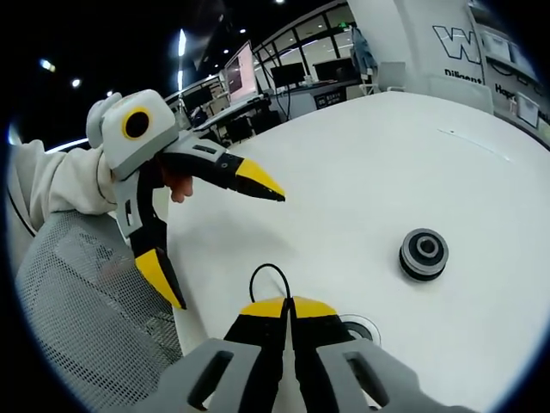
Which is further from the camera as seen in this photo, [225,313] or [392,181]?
[392,181]

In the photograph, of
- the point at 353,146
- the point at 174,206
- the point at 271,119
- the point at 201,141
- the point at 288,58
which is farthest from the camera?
the point at 288,58

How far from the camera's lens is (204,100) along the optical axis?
279.2 centimetres

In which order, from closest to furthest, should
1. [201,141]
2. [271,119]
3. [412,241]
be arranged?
[412,241] → [201,141] → [271,119]

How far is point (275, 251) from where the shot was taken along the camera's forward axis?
0.576ft

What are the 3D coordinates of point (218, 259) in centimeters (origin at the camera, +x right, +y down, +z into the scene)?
(-7.1, 5.3, 19.0)

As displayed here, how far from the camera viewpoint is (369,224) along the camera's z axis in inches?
6.41

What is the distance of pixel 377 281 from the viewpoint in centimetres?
11.9

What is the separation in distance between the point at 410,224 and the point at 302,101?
2.170 metres

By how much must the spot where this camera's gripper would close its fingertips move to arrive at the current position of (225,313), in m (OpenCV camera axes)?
(-0.054, 0.027, 0.011)

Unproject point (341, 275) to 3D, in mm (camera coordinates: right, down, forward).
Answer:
(47, 51, 134)

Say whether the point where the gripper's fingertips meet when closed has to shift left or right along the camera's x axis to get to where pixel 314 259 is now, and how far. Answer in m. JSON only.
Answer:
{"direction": "right", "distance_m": 0.025}

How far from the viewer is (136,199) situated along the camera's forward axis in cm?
11.3

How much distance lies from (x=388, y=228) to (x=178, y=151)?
0.214m

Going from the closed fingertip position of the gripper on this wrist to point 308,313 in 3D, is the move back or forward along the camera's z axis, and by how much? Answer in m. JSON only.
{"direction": "back", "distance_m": 0.044}

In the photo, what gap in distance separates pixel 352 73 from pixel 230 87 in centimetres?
197.8

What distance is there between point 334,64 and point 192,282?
338.7cm

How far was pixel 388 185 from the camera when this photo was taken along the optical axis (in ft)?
0.637

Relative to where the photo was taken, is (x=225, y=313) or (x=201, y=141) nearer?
(x=225, y=313)

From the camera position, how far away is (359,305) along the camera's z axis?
110mm

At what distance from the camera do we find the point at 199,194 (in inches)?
13.34

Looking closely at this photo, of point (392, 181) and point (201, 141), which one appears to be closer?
point (201, 141)

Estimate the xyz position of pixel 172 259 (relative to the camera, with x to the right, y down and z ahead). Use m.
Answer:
(-0.154, 0.066, 0.215)

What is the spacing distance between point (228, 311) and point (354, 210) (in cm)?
15.9

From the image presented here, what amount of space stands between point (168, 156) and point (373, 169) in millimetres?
252

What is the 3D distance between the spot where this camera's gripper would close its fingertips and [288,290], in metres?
0.008

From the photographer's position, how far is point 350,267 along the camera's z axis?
137 mm
